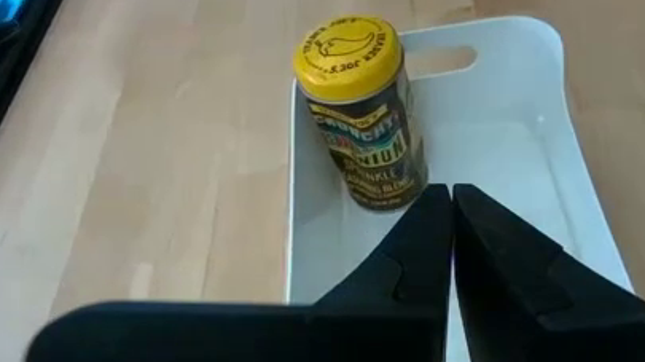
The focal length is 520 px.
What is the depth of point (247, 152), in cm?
34.6
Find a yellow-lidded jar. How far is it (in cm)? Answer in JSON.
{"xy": [347, 56], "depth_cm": 22.1}
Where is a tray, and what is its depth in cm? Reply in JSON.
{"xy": [489, 106], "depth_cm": 31.4}
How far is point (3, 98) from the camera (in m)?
0.412
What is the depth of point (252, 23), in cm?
42.9
